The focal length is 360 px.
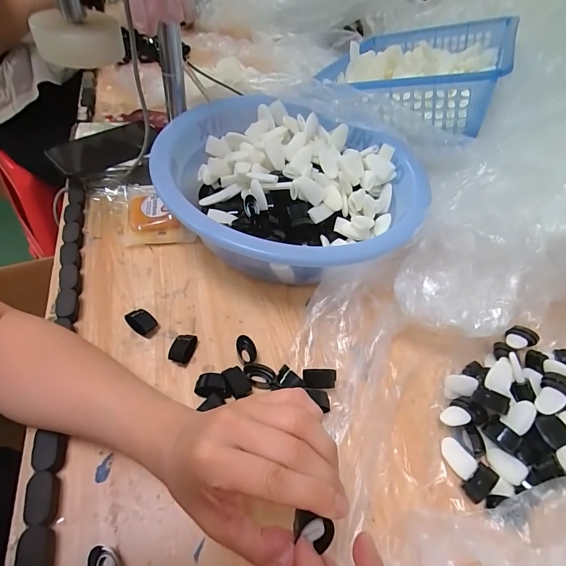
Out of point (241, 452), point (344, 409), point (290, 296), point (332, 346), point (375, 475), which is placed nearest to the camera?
point (241, 452)

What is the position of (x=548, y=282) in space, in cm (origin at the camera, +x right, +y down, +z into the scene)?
(35.2, -0.1, 47.1)

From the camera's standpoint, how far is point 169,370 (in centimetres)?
37.3

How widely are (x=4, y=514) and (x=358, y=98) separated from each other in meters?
0.69

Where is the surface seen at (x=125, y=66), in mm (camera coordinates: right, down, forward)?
(-366, -503, 824)

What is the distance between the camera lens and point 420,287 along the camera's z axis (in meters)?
0.41

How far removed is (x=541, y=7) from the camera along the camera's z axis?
0.73 meters

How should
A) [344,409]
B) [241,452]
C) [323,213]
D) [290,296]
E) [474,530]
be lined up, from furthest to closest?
[323,213], [290,296], [344,409], [474,530], [241,452]

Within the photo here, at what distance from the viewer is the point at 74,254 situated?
1.441 ft

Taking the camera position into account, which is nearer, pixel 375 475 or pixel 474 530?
pixel 474 530

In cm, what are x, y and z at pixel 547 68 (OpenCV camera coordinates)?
(40.8, -33.1, 54.8)

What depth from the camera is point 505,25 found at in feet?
2.48

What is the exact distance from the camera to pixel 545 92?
21.17 inches

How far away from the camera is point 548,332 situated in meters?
0.44

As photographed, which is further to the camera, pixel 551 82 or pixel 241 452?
pixel 551 82

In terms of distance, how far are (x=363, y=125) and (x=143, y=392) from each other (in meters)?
0.48

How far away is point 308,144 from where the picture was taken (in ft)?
1.74

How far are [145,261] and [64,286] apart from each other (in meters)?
0.10

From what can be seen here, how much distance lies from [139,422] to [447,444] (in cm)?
28.3

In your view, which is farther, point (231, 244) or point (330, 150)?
point (330, 150)

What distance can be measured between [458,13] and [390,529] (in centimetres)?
105.9

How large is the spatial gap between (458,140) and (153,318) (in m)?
0.48

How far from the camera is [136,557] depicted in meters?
0.27
